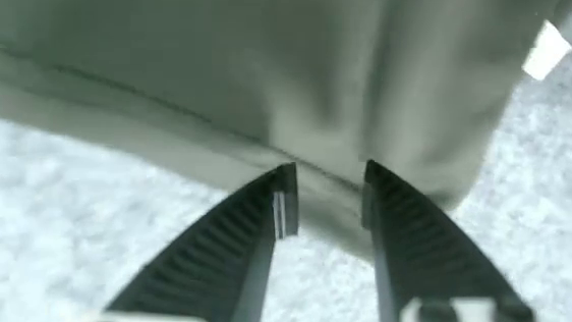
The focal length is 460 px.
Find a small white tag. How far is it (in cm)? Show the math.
Pixel: (548, 50)
Endpoints: (523, 70), (560, 34)
Size in the image = √((560 − 523)² + (70 − 34)²) = 52 px
True size ≈ 1.6 cm
Distance from the camera = focal length × true size ÷ size in the image = 460 × 1.6 ÷ 52 = 14.2 cm
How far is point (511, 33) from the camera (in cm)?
13.6
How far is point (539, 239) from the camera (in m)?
0.18
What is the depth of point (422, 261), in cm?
9.2
